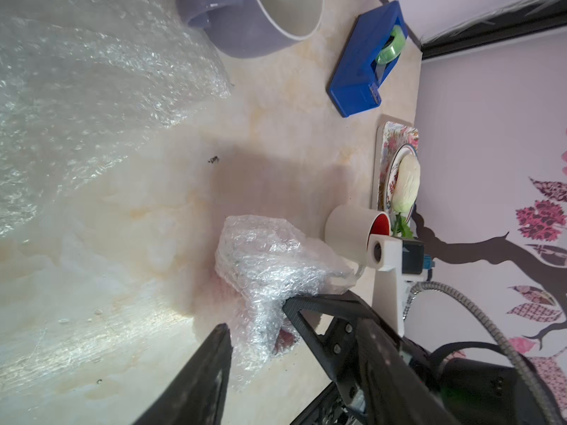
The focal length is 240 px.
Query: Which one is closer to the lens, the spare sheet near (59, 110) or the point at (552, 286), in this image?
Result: The spare sheet near (59, 110).
